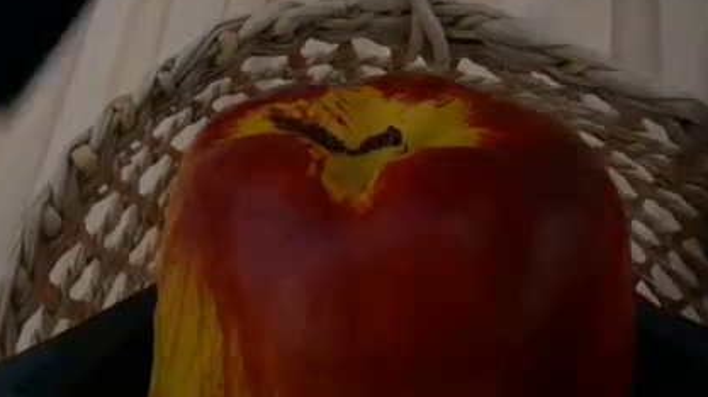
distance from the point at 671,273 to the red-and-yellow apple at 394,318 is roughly 28.1 cm
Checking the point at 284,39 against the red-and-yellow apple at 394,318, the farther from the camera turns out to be the point at 284,39.
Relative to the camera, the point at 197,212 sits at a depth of 7.2 cm.
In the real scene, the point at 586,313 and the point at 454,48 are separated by 14.2 cm, point to point.
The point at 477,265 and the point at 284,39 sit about 15.0 cm from each other.
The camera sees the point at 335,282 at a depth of 6.3 cm.
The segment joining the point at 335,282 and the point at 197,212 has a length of 2.2 cm.
